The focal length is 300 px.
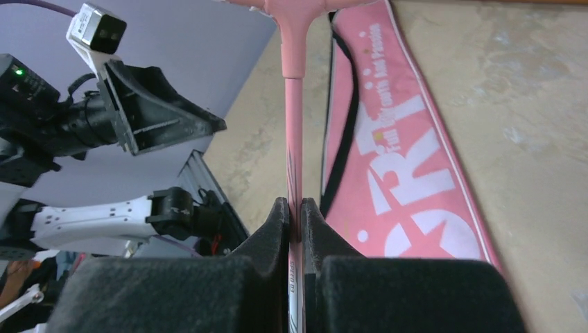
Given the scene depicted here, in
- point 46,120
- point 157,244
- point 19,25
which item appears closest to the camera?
point 46,120

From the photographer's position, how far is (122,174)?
0.791 meters

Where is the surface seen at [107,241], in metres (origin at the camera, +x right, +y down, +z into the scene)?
(-0.659, 0.240, 1.020)

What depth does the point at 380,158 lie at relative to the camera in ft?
1.345

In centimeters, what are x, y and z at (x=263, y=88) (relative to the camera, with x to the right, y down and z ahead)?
(-8.5, -19.7, 71.3)

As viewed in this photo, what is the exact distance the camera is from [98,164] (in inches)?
29.48

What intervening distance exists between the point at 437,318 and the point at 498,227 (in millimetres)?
344

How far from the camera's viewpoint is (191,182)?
2.664 feet

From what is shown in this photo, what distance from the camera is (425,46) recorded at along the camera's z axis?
43.9 cm

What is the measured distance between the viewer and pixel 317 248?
3.26 inches

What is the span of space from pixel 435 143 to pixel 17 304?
5.813 ft

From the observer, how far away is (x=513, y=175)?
0.316 metres

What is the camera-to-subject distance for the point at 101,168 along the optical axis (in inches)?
29.78

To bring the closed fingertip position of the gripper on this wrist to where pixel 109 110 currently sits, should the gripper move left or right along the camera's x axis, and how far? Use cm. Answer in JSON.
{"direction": "left", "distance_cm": 19.8}

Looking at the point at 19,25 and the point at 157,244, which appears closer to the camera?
the point at 19,25

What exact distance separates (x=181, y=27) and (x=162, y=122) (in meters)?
0.478

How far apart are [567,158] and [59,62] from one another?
84.6 cm

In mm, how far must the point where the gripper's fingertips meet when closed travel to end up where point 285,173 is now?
420

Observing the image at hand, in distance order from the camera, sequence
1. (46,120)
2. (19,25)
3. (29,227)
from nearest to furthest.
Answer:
(46,120), (29,227), (19,25)

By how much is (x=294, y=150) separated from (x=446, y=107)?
0.338 m

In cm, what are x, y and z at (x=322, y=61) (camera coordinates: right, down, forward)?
(4.4, -21.7, 59.3)

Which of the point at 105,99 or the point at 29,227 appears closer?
the point at 105,99

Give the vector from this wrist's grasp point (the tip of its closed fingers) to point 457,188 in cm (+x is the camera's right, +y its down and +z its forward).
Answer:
(17.8, 0.4, 18.4)

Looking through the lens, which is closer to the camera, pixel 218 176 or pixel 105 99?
pixel 105 99

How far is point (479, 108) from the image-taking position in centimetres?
36.1

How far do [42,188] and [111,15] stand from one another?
1.988 ft

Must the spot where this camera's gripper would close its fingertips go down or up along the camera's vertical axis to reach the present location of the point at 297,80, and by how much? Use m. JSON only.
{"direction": "up", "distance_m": 0.049}
